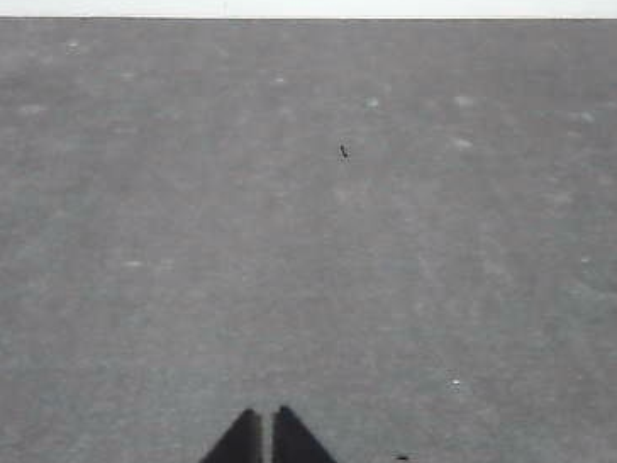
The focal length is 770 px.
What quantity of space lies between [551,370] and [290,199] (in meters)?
0.170

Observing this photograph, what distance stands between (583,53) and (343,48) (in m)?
0.193

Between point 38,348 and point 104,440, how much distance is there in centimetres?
6.1

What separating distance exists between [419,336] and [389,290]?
33 mm

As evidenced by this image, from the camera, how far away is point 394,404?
293mm

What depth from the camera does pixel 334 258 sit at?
376 millimetres

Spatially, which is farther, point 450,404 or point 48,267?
point 48,267

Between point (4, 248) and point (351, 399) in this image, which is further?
point (4, 248)

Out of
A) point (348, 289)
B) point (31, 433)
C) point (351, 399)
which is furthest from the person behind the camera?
point (348, 289)

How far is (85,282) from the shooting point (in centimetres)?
35.1

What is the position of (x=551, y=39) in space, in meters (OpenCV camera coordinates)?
(0.204, -0.161, 0.666)

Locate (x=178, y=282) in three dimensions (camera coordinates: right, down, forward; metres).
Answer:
(-0.060, 0.024, 0.354)

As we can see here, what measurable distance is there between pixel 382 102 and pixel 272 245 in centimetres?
20.0

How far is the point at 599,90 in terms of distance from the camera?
571 millimetres

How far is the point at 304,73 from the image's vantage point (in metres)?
0.584

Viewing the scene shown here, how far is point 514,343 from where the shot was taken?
32.7 cm

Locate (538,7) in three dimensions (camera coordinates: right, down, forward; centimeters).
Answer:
(20.6, -20.1, 71.1)

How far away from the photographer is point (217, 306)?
0.339m

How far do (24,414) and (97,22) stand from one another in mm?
475

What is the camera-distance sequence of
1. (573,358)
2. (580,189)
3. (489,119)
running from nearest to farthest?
1. (573,358)
2. (580,189)
3. (489,119)

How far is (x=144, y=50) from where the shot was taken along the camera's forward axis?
2.027ft

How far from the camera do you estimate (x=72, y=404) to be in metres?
0.285
